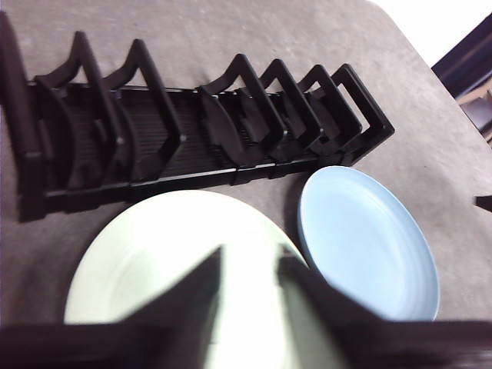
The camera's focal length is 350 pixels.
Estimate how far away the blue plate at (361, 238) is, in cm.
38.5
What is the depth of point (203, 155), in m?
0.358
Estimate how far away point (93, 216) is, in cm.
27.8
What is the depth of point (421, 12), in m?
1.227
